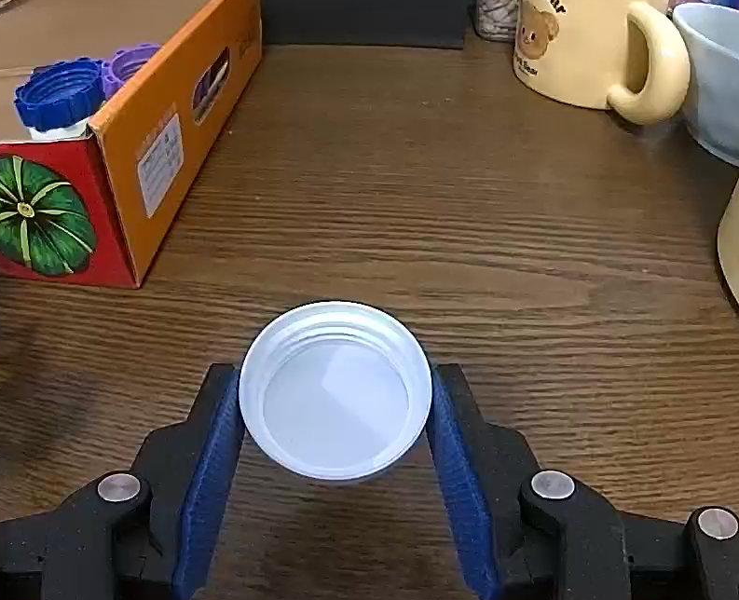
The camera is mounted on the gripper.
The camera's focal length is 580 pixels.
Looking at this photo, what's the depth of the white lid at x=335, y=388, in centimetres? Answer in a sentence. The white lid at x=335, y=388 lies at roughly 11.7 centimetres from the camera.
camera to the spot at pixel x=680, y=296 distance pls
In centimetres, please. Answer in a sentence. Measured from the camera, the spot at pixel x=680, y=296 is 20.5 centimetres away.
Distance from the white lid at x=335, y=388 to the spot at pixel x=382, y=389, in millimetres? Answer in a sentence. The estimated distance from the white lid at x=335, y=388 to the spot at pixel x=382, y=389 is 10 millimetres.
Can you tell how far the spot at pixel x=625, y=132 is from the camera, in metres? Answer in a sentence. Along the camera's viewing axis, the spot at pixel x=625, y=132 is 0.292 metres out.
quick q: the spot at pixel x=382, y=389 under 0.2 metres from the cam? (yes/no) Yes
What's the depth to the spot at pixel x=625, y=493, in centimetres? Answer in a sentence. In camera coordinates, the spot at pixel x=625, y=493 has a depth of 15.2 centimetres.
